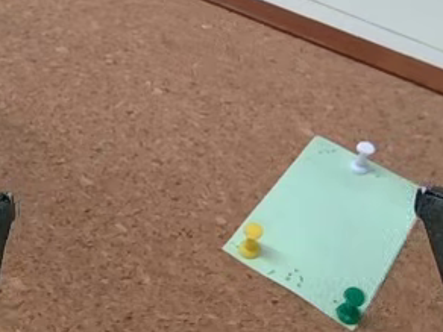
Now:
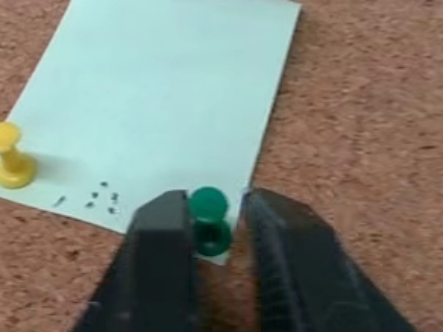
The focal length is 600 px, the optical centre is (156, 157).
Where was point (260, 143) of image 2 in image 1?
[386, 272]
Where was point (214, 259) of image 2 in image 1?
[348, 326]
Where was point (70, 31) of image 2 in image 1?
[286, 175]
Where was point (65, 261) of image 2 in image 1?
[270, 304]
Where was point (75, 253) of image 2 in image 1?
[275, 302]
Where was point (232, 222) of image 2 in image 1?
[362, 310]
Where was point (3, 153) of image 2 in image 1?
[249, 239]
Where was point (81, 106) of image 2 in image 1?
[287, 223]
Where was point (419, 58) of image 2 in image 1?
out of view
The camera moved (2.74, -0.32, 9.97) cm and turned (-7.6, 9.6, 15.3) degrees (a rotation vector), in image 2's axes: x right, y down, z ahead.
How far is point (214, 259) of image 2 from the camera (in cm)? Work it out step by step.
In image 1: (348, 326)
Lens distortion: small
With the camera's turn undone = (348, 326) rotated by (7.6, -9.6, -15.3) degrees = (265, 199)
Parallax in y = 199 - 259 = -60 px
Pixels from centre = 199 - 157 = 42 px
Depth = (focal length * move down - pixels from centre * move ahead) / parallax = (600 * (-0.32) - 42 * 9.97) / (-60) = (-192 - 418.74) / (-60) = -610.74 / (-60) = 10.2 cm
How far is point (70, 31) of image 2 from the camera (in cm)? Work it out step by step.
In image 1: (286, 175)
Lens distortion: small
With the camera's turn undone = (286, 175) rotated by (7.6, -9.6, -15.3) degrees = (175, 75)
Parallax in x = 175 - 70 = 105 px
Pixels from centre = 175 - 156 = 19 px
Depth = (focal length * move right - pixels from centre * move ahead) / parallax = (600 * 2.74 - 19 * 9.97) / 105 = (1644 - 189.43) / 105 = 1454.57 / 105 = 13.9 cm
